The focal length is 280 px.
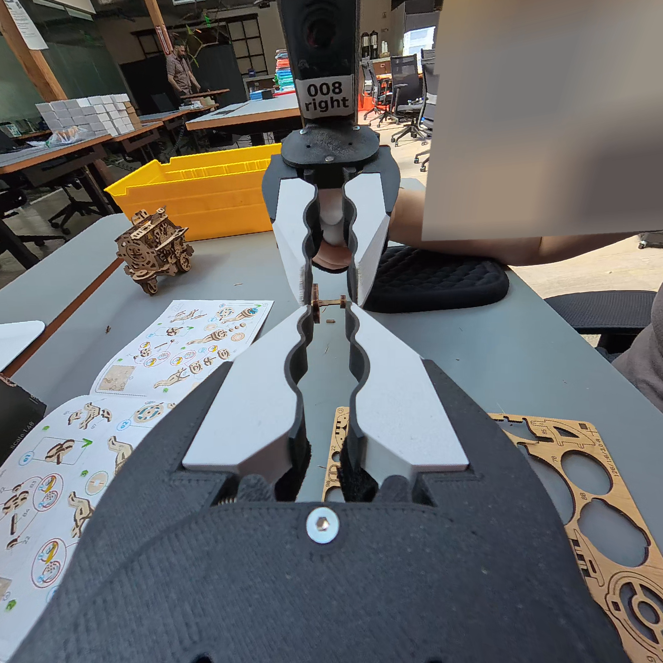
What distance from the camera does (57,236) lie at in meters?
2.561

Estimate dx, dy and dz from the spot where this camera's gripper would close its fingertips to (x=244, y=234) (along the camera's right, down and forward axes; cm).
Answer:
(-16.0, -16.4, 36.0)

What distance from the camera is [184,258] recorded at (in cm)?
42.2

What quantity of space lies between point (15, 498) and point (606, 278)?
210.4 cm

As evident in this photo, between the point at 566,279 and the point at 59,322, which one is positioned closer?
the point at 59,322

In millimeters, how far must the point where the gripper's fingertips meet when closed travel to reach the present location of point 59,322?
413

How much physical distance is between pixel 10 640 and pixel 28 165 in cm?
244.0

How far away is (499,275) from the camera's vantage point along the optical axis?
315 millimetres

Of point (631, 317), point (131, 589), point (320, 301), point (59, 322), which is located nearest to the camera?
point (131, 589)

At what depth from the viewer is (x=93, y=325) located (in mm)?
351

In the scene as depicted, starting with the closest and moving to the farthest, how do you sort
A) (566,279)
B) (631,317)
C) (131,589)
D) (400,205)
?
(131,589) → (400,205) → (631,317) → (566,279)

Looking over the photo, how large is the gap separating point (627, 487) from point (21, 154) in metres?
3.021

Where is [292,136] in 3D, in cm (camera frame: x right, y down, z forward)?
(-3.0, -14.8, 21.1)

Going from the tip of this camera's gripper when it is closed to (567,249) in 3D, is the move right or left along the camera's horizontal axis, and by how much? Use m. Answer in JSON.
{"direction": "right", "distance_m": 0.281}

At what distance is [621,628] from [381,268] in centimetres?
32.0

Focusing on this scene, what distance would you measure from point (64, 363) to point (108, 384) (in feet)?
0.282

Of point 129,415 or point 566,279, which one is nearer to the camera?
point 129,415

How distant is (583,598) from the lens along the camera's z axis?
0.045 meters

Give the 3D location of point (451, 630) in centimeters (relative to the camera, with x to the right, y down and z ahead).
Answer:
(1.7, 4.2, 3.9)

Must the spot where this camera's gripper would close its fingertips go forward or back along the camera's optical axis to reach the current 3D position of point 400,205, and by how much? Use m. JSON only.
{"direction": "forward", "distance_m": 0.160}

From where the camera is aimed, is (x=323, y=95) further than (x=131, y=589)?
Yes

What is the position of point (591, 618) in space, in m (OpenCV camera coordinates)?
(0.040, 0.044, 0.043)

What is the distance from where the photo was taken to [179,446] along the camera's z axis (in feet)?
0.224

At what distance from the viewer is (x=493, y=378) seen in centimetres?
23.8

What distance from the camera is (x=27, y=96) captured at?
414.8cm

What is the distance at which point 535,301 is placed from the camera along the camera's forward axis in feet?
0.997

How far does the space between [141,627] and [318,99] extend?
261 millimetres
